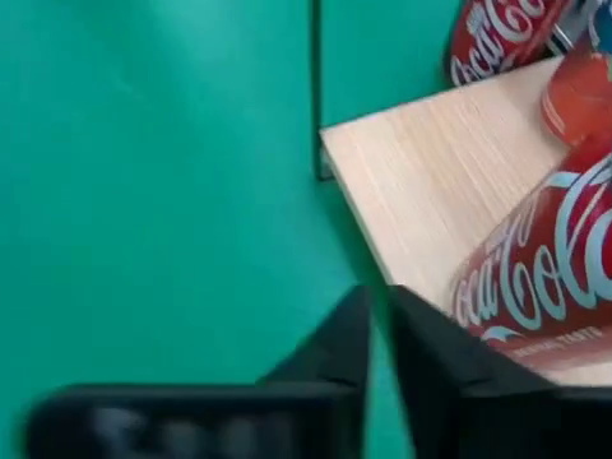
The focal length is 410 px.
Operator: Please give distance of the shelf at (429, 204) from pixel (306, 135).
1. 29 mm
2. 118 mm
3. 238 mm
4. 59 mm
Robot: 2. 118 mm
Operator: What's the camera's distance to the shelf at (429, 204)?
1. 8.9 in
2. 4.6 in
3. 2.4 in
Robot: 1. 8.9 in
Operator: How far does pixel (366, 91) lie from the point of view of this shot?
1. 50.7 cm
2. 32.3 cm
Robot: 2. 32.3 cm
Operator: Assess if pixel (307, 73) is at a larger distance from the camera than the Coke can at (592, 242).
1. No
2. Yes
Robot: 2. Yes
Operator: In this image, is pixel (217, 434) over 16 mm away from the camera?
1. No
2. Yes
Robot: 2. Yes
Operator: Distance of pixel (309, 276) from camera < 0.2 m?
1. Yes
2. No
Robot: 2. No
